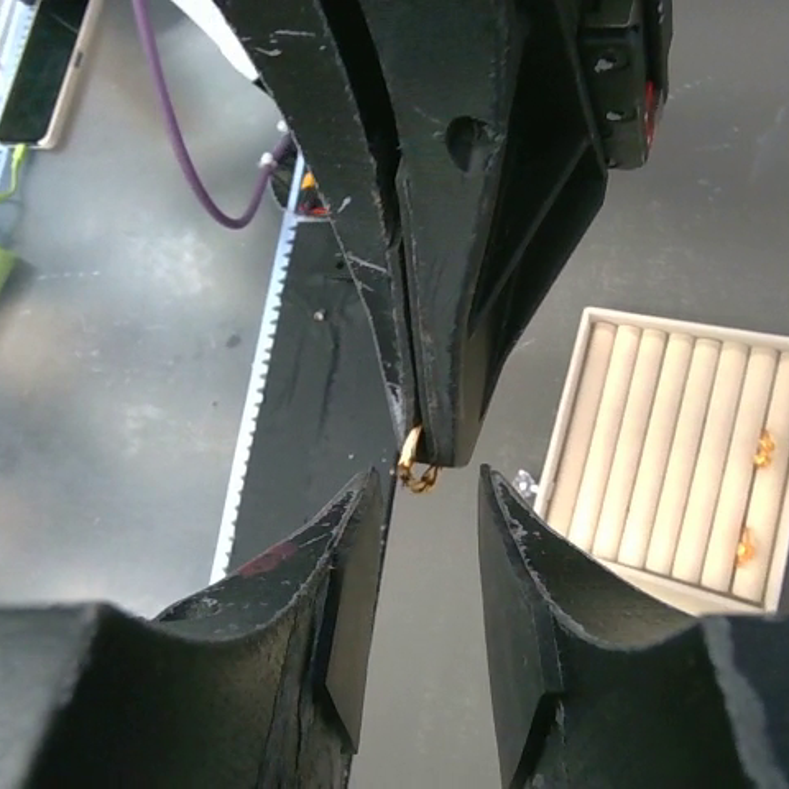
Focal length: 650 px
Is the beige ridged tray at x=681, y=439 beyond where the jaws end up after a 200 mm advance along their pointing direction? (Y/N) N
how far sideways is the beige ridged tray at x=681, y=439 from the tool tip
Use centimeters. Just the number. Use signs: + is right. 13.9
